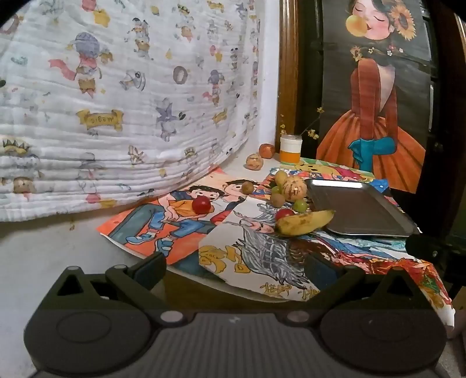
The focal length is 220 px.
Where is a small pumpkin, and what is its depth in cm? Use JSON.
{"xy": [295, 188], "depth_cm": 40.6}
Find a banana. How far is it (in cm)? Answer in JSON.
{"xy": [298, 225], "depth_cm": 29.4}
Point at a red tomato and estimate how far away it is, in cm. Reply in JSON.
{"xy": [201, 203], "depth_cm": 35.4}
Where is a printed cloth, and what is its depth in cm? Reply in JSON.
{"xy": [123, 100], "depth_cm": 24.5}
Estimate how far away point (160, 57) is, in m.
0.273
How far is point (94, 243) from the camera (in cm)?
26.0
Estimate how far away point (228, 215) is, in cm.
35.2
